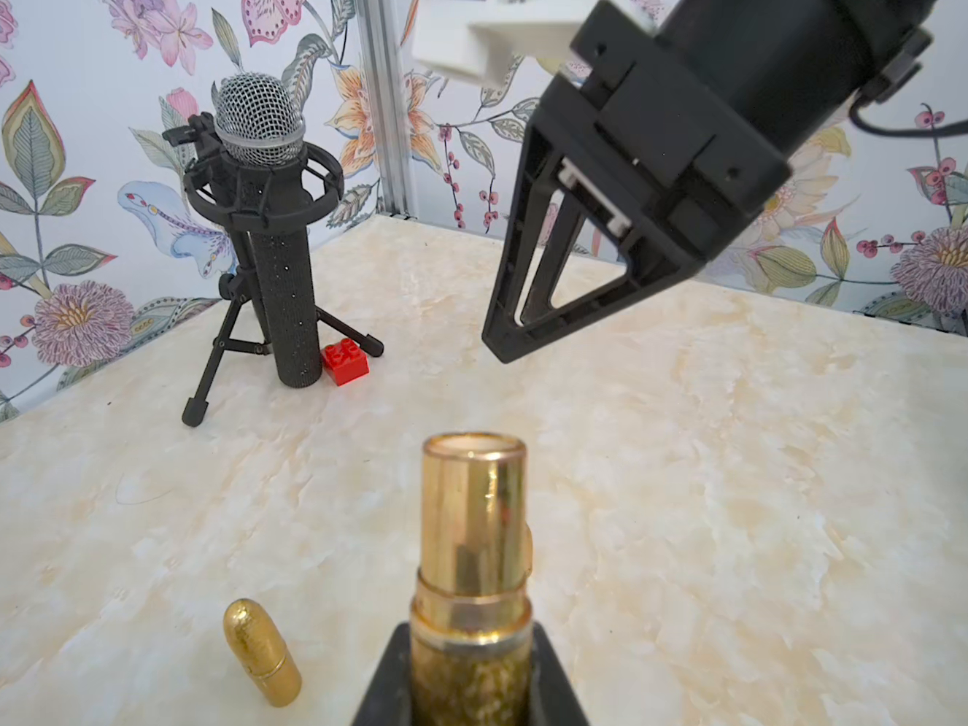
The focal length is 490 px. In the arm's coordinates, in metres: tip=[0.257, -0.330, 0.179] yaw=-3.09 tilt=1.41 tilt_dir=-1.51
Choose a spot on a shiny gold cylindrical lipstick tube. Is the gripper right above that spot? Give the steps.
Shiny gold cylindrical lipstick tube: at (472, 631)
Spot straight below the gripper: (471, 651)
Error right in the picture ≈ 0.001 m
Error up in the picture ≈ -0.010 m, after correcting for the viewing angle (in raw pixels, the point is above the landing spot)
Picture right, in the arm's axes = (cos(yaw), sin(yaw)) = (cos(-3.09), sin(-3.09)) = (-0.999, -0.052)
Picture up, in the arm's axes = (-sin(yaw), cos(yaw)) = (0.052, -0.999)
Move = error right * picture right + error up * picture up = 0.001 * (-0.999, -0.052) + (-0.010) * (0.052, -0.999) = (-0.002, 0.010) m
New position = tip + move = (0.257, -0.330) + (-0.002, 0.010) = (0.255, -0.320) m
Length of the move = sqrt((-0.002)^2 + 0.010^2) = 0.010 m
Lined up (within 0.02 m)? 0.010 < 0.02, so yes
